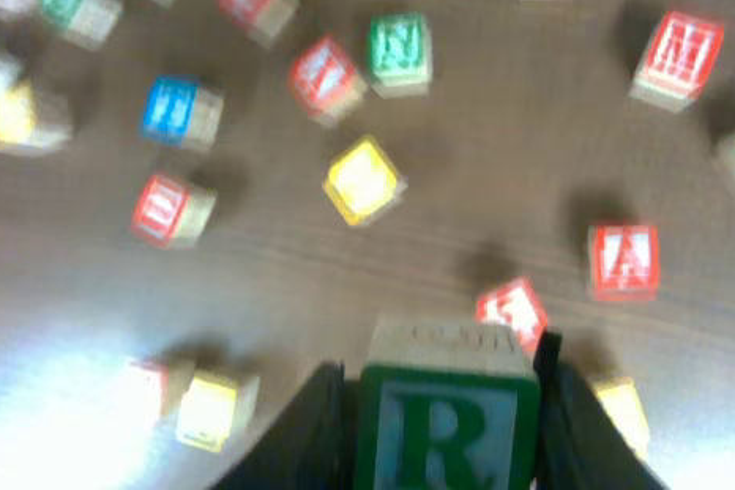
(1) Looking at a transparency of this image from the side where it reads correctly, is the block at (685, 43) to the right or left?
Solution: right
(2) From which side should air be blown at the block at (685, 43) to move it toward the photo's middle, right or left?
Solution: right
